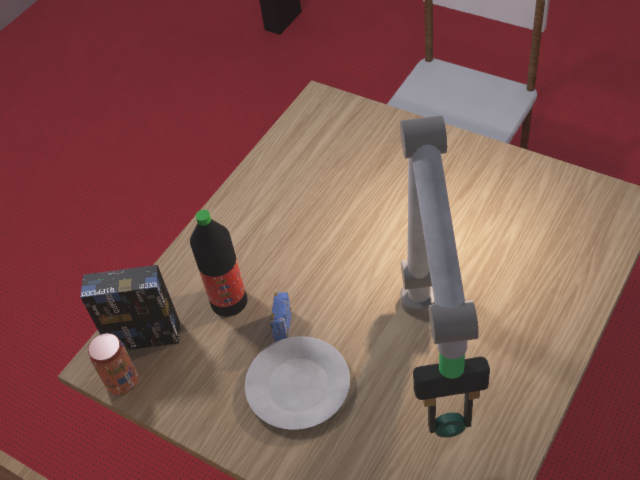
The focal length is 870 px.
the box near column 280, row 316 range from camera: 1.9 meters
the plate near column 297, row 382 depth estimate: 1.9 meters
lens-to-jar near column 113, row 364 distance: 1.8 meters
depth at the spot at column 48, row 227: 3.4 meters
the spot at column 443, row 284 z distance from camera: 1.4 meters
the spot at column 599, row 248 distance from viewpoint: 2.0 meters
